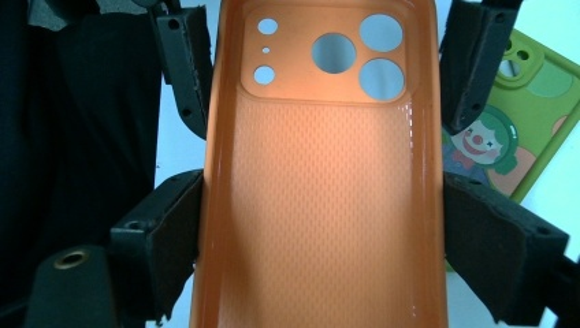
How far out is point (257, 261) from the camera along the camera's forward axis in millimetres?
84

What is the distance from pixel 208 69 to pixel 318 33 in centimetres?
3.8

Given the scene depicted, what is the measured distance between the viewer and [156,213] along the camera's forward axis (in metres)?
0.060

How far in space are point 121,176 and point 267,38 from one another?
8.60 inches

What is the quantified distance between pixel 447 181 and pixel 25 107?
0.287 m

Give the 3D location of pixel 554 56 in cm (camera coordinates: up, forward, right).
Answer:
(6.5, 18.0, 16.1)

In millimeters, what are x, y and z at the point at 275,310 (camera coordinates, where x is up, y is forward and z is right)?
(-40, 81, -4)

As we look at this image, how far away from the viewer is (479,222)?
0.223 feet

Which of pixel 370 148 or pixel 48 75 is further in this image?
pixel 48 75

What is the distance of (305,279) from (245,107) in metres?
0.055

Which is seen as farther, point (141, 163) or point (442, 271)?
point (141, 163)

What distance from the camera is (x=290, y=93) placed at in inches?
3.76

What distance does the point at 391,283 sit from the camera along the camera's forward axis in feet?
0.271

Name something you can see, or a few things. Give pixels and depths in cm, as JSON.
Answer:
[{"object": "green case", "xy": [527, 108], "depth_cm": 17.4}]

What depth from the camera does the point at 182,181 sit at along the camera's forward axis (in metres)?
0.078

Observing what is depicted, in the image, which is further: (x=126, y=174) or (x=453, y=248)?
(x=126, y=174)

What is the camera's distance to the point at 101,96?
25.9 cm

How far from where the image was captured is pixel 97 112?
0.843ft
